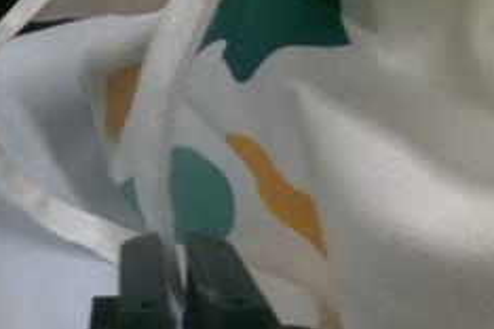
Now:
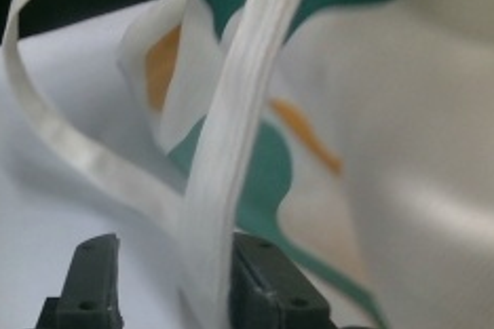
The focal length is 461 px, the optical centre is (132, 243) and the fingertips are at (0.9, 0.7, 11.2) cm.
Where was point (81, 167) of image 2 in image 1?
[25, 205]
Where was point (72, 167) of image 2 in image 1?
[19, 203]
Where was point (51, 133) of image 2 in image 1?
[0, 169]
